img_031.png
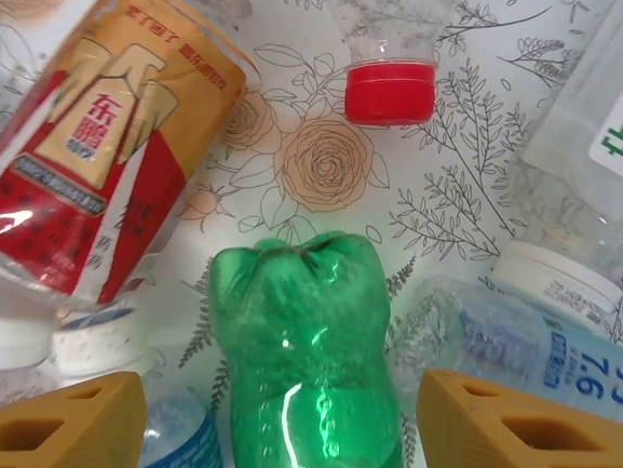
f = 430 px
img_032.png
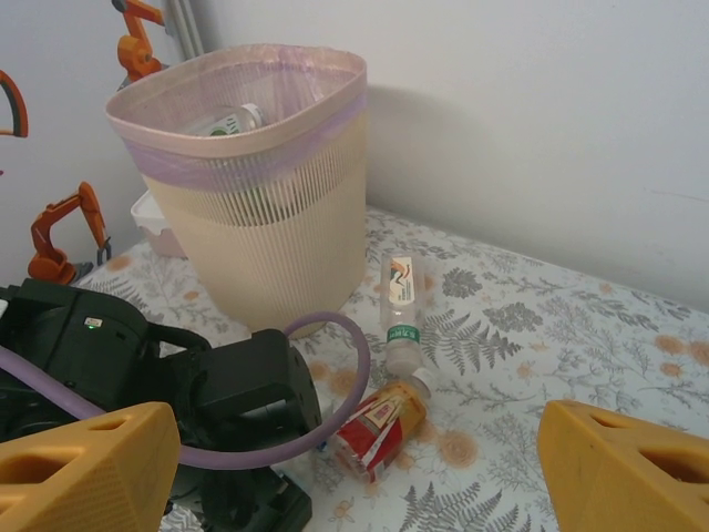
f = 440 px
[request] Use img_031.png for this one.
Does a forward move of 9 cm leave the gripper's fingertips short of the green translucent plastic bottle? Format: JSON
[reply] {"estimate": false}
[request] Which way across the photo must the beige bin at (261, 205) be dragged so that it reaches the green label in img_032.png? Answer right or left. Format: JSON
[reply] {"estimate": "right"}
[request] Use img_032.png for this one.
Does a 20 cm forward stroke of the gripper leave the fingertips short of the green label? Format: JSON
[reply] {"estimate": true}
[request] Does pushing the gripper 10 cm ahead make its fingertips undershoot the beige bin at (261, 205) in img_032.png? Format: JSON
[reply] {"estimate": true}
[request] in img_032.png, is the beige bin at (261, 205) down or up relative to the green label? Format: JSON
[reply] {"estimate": "up"}
